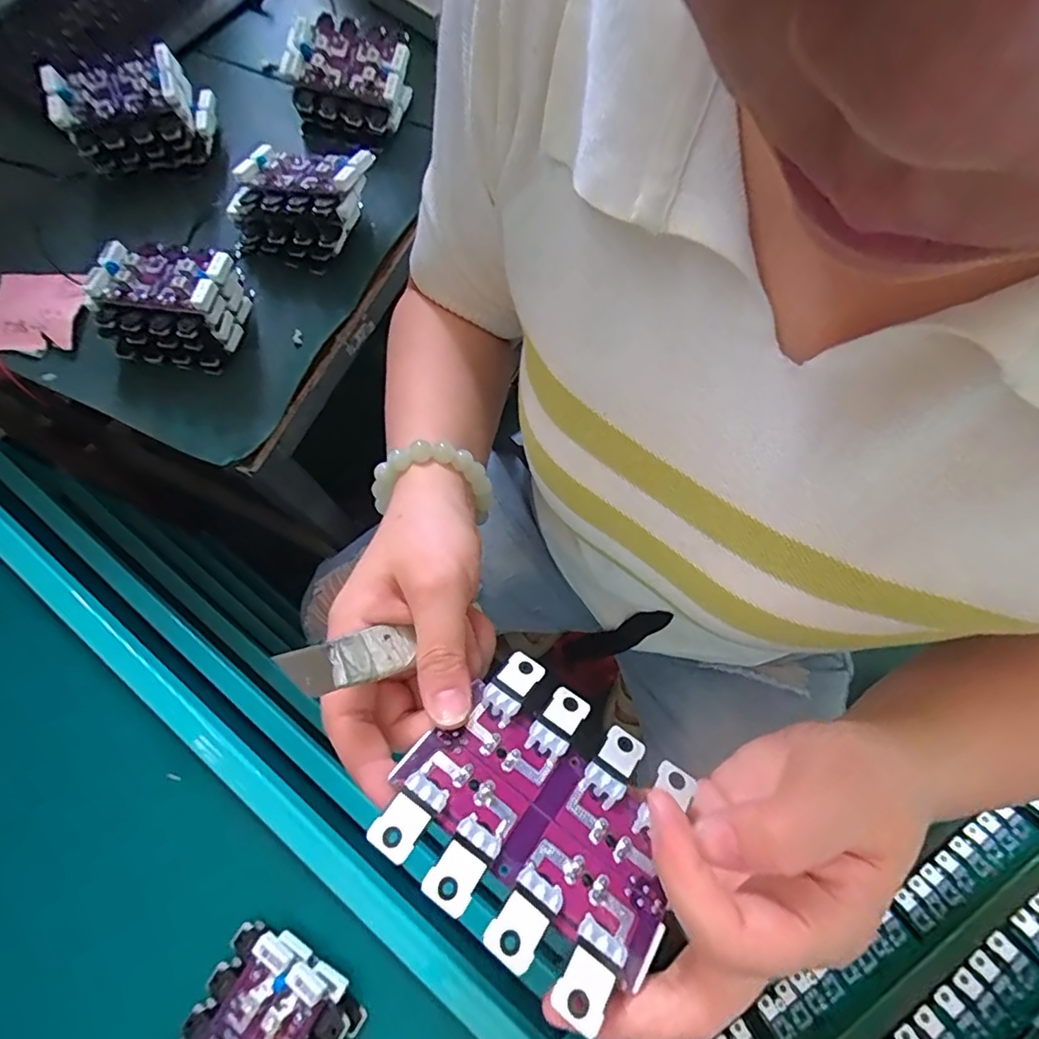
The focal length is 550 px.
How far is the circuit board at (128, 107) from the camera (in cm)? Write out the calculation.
Edges: (45, 110), (217, 110)
Actual span ~ 16.1 cm
Span in the image = 217 - 45 = 172 px
Depth = focal length * actual span / span in the image = 550 * 16.1 / 172 = 51.5 cm
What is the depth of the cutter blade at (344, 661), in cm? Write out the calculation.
Edges: (285, 674), (416, 636)
Actual span ~ 5.3 cm
Span in the image = sqrt((416 - 285)**2 + (674 - 636)**2) = 136 px
Depth = focal length * actual span / span in the image = 550 * 5.3 / 136 = 21.4 cm
